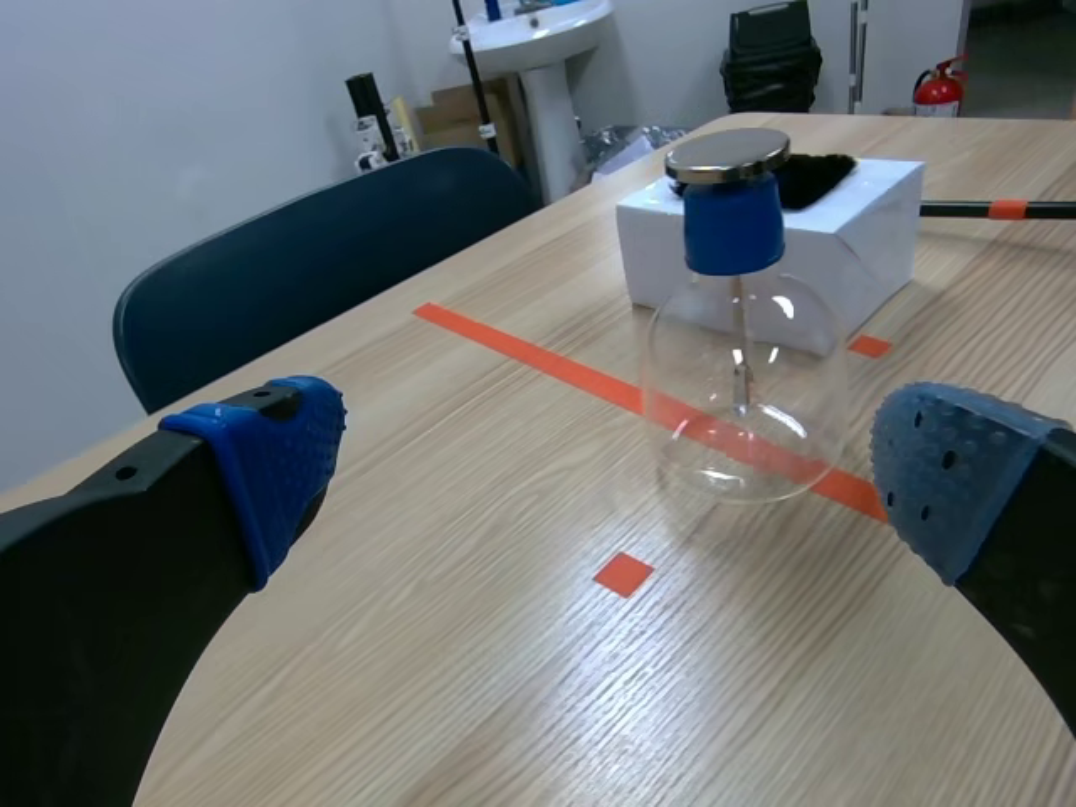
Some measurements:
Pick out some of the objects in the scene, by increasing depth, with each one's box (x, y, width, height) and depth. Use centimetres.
1. clear glass jar: [642, 129, 205, 372]; 27.5 cm
2. white box: [617, 160, 308, 175]; 36.5 cm
3. black stick: [920, 200, 156, 20]; 45.7 cm
4. dark blue chair: [113, 148, 423, 264]; 57.0 cm
5. white pedestal sink: [467, 0, 145, 202]; 202.6 cm
6. black trash bin: [721, 0, 101, 113]; 204.6 cm
7. red fire extinguisher: [913, 57, 54, 61]; 207.5 cm
8. clear plastic bag: [583, 126, 108, 52]; 219.3 cm
9. cardboard box: [415, 79, 108, 89]; 234.9 cm

